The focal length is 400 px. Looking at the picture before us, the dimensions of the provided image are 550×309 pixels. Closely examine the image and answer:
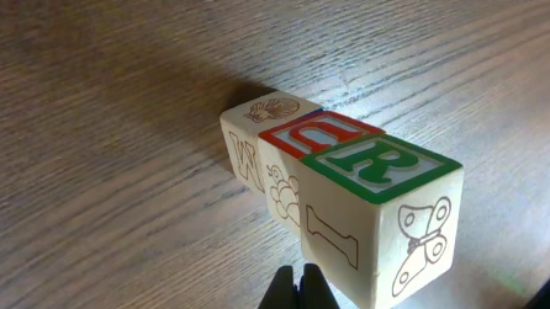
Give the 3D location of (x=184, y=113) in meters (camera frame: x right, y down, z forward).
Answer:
(-0.033, -0.015, 0.148)

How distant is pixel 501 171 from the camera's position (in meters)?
0.293

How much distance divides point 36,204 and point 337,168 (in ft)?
0.321

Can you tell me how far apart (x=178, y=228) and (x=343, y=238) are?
86 millimetres

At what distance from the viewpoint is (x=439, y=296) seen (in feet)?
0.987

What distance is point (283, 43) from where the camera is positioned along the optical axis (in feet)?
0.524

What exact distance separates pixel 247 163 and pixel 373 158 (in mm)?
57

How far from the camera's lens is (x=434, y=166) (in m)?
0.094

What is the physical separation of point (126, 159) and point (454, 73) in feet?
0.600

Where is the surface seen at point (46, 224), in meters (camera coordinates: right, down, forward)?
(-0.074, 0.023, 0.136)

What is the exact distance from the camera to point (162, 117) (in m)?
0.144

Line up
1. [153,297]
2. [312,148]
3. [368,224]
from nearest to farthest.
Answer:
[368,224], [312,148], [153,297]

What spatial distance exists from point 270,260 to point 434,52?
5.48 inches

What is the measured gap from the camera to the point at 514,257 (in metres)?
0.360

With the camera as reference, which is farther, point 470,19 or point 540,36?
point 540,36

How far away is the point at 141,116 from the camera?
14.0cm

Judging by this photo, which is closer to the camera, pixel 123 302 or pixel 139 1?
pixel 139 1

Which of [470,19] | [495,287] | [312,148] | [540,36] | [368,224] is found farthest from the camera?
[495,287]

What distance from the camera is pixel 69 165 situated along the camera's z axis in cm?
13.4

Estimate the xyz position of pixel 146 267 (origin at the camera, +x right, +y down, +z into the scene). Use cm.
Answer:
(-5.0, 4.4, 16.0)

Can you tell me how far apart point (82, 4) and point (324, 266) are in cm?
10.4

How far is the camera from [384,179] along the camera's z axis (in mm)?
92
